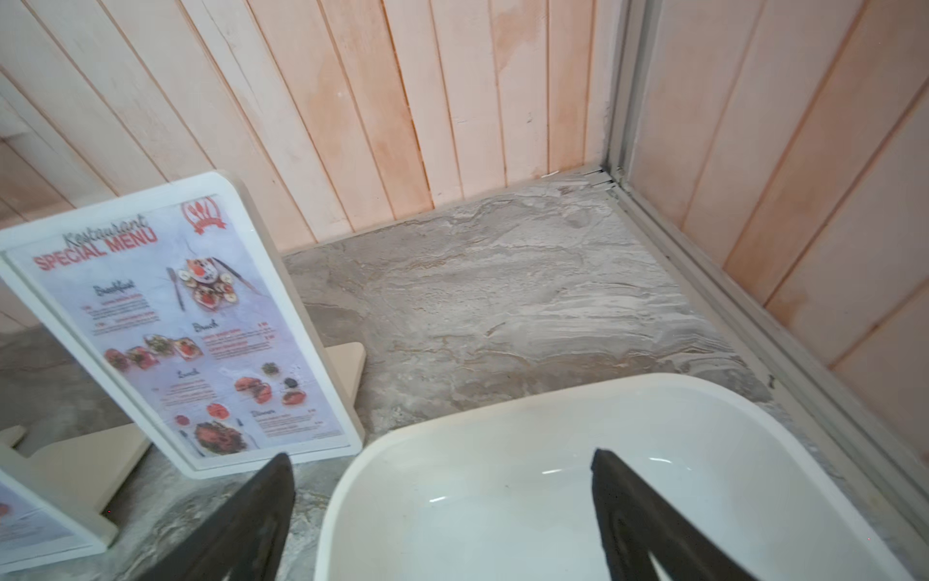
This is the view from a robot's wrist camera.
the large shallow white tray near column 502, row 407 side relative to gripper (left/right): right
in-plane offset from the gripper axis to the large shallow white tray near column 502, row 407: right by 2.9 centimetres / down by 6.4 centimetres
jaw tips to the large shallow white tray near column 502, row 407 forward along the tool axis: 8.7 centimetres
